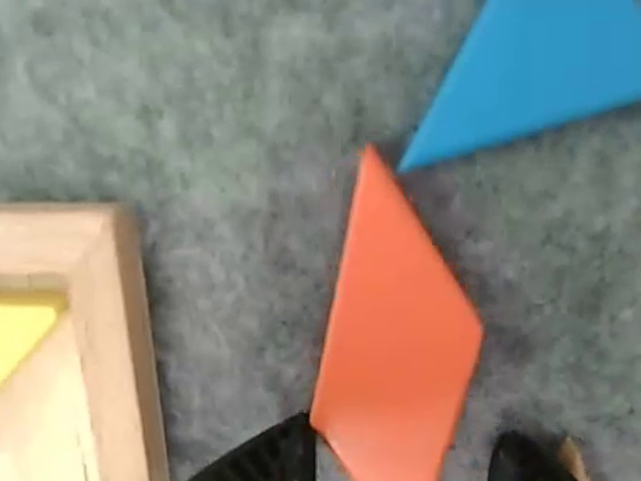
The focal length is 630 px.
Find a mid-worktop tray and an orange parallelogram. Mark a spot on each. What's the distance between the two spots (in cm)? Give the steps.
Mid-worktop tray: at (121, 347), depth ≈ 10.8 cm
Orange parallelogram: at (396, 347), depth ≈ 10.7 cm
Offset across the image ≈ 4.7 cm
Depth offset = 10.8 − 10.7 = 0.1 cm
Distance = √(offset across the image² + depth offset²) = √(4.7² + 0.1²) = 4.7 cm
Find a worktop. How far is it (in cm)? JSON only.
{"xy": [623, 280], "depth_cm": 10.8}
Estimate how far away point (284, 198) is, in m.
0.108
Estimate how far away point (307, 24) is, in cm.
9.8
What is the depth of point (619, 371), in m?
0.113
